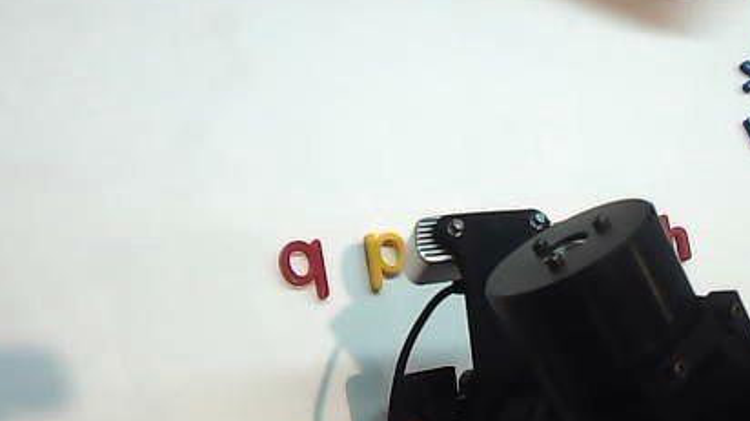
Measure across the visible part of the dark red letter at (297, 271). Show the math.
True size ≈ 2.3 cm
Edges: (282, 274), (325, 267)
Apparent size = √((325 − 282)² + (274 − 267)²) = 44 px
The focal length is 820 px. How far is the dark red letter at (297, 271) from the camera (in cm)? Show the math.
Distance from the camera = focal length × true size / apparent size = 820 × 2.3 / 44 = 42.9 cm
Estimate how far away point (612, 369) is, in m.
0.25
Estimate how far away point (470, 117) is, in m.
0.50
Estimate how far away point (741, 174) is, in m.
0.59
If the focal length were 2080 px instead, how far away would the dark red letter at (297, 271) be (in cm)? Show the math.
Distance from the camera = focal length × true size / apparent size = 2080 × 2.3 / 44 = 108.7 cm
